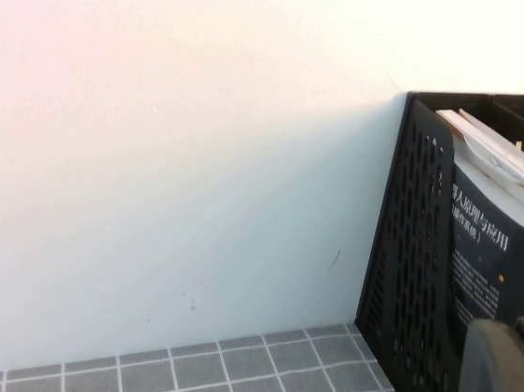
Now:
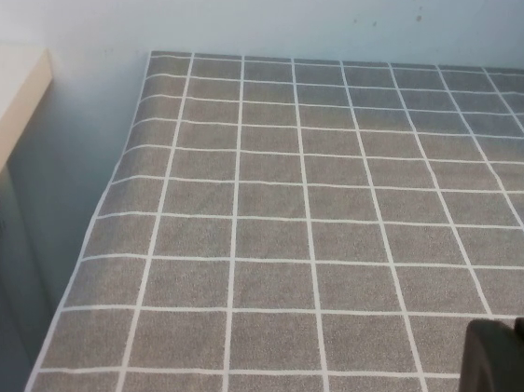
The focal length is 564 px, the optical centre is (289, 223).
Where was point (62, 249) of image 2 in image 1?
out of view
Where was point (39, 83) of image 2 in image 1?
out of view
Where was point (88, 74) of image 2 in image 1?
out of view
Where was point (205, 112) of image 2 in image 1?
out of view
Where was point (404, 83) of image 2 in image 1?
[184, 378]
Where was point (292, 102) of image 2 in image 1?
out of view
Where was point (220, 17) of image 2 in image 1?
out of view
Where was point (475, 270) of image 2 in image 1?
out of view
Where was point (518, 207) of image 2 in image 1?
out of view
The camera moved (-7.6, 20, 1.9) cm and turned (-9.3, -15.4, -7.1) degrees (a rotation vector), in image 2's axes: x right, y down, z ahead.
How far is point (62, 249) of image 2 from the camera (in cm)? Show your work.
Same point in image 1: out of view, so can't triangulate
Estimated depth ≈ 74.1 cm
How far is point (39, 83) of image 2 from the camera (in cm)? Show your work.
Same point in image 1: out of view, so can't triangulate
Estimated depth ≈ 54.5 cm
